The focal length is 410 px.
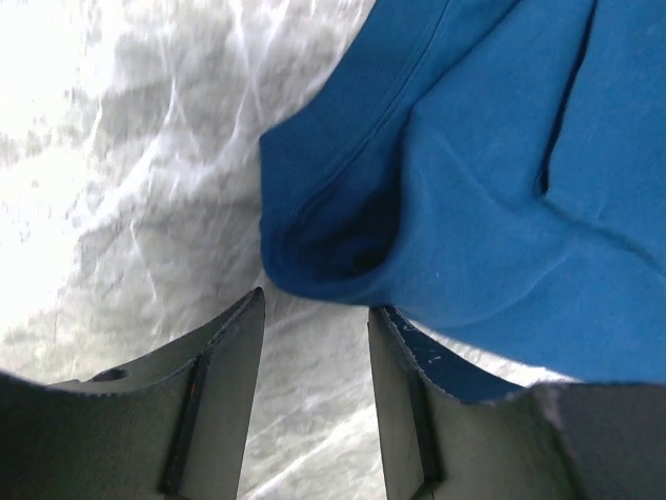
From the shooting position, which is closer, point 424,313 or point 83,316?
point 83,316

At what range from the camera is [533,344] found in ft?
0.729

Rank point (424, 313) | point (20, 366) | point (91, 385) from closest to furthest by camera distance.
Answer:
point (91, 385) < point (20, 366) < point (424, 313)

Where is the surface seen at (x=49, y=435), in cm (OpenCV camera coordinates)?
(-3.0, 2.0, 4.3)

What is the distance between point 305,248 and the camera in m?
0.149

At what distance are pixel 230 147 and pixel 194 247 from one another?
1.41 inches

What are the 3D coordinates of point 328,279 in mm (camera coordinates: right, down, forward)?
(-2, 11, 157)

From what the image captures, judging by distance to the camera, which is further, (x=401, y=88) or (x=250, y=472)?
(x=250, y=472)

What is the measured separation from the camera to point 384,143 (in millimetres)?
149

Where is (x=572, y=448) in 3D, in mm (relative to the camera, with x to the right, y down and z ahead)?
(18, 15, 31)

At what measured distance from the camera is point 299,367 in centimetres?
17.3

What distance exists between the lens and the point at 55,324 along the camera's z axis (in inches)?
5.11

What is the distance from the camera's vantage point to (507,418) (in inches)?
1.56

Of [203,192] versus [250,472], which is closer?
[203,192]

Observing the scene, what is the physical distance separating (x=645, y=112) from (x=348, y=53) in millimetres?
160

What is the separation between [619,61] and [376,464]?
22.5 centimetres

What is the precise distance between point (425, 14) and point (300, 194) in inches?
2.92

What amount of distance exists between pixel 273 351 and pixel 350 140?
8.7 centimetres

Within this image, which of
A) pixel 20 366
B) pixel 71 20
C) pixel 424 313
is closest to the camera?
pixel 71 20

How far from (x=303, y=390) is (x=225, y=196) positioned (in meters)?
0.091

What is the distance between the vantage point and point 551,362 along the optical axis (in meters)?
0.233

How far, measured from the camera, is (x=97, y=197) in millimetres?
123

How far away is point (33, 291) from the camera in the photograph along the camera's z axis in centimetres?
12.4
